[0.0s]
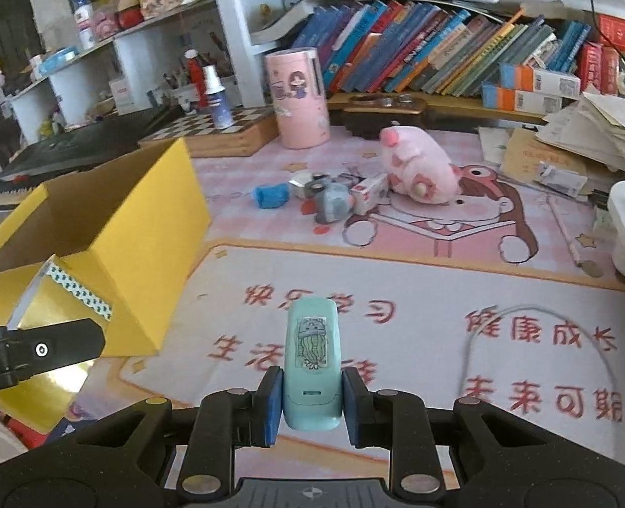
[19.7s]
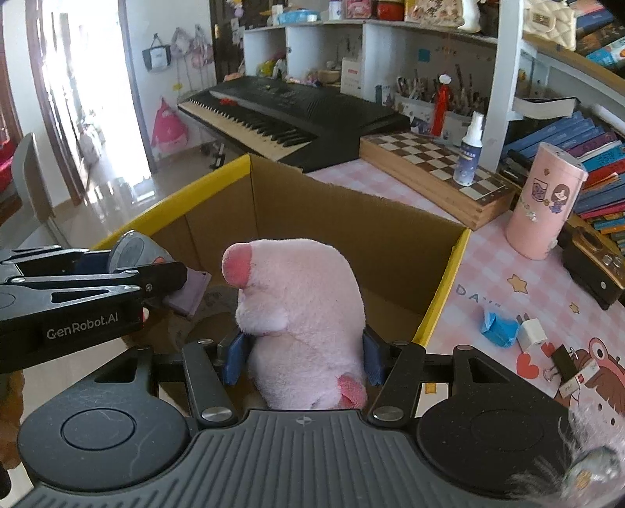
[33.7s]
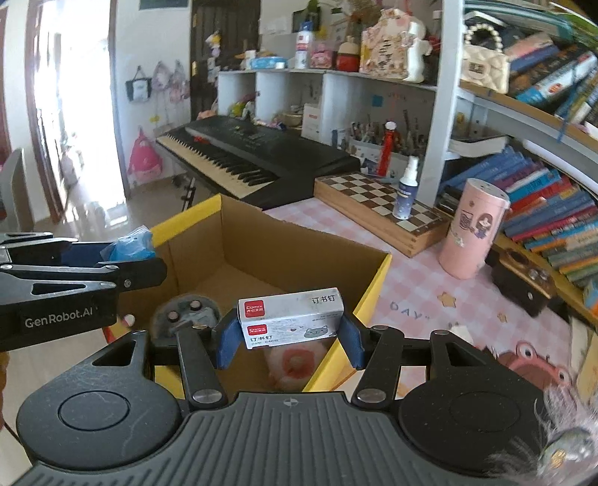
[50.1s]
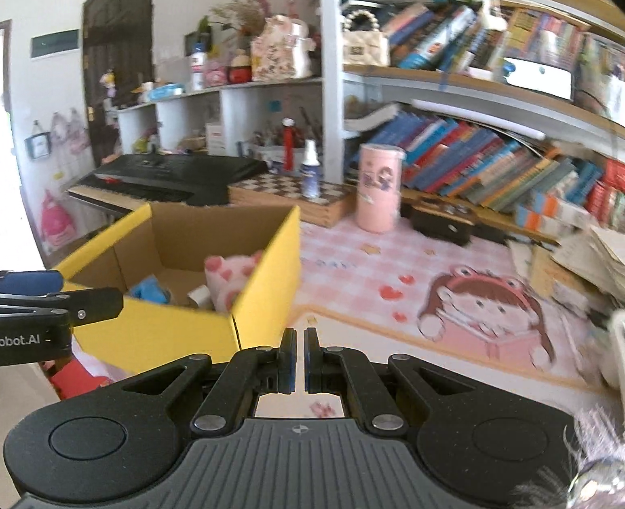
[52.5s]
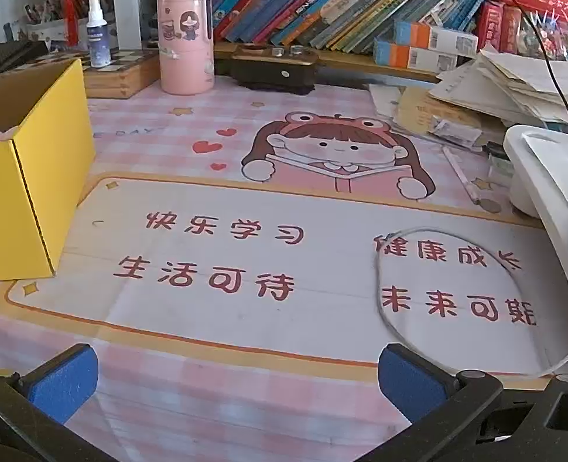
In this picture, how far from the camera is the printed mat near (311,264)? Relative to the camera, the printed mat near (311,264) sits at a depth of 13.1 in.
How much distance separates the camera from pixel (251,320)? Pixel (251,320) has a depth from the camera of 11.2 in.
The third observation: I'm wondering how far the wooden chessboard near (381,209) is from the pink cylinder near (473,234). Straight-line distance, the pink cylinder near (473,234) to the wooden chessboard near (381,209): 7.4 in.
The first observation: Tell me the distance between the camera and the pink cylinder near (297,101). The pink cylinder near (297,101) lies at roughly 21.4 in from the camera.
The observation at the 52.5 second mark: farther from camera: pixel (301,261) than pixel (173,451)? yes
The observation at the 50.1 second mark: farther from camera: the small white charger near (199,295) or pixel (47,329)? Checking the small white charger near (199,295) against pixel (47,329), the farther from the camera turns out to be the small white charger near (199,295).
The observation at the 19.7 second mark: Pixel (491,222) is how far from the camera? Looking through the camera, pixel (491,222) is about 15.8 in away.
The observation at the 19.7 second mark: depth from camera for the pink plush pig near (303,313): The scene depth at the pink plush pig near (303,313) is 4.6 in.
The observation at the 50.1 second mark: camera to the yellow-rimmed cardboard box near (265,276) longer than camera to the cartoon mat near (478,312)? no
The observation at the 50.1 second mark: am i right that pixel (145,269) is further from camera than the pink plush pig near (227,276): yes
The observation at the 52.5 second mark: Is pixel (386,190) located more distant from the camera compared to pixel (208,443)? yes
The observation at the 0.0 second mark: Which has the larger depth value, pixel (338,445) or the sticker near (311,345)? Seen from the camera, of pixel (338,445) and the sticker near (311,345) the further one is pixel (338,445).
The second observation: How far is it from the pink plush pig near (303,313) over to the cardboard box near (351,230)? Measured point to point, the pink plush pig near (303,313) and the cardboard box near (351,230) are 6.7 in apart.
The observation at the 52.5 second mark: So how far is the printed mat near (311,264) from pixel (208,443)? Measured in 3D, the distance from the printed mat near (311,264) to pixel (208,443) is 6.0 in.
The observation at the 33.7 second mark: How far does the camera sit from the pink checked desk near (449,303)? The scene depth at the pink checked desk near (449,303) is 14.7 in.
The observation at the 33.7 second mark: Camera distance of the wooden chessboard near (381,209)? Looking through the camera, the wooden chessboard near (381,209) is about 20.2 in away.
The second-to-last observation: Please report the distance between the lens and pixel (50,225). The z-distance from the camera to pixel (50,225) is 68.2 in.
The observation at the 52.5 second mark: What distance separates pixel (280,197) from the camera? The z-distance from the camera to pixel (280,197) is 16.0 in.
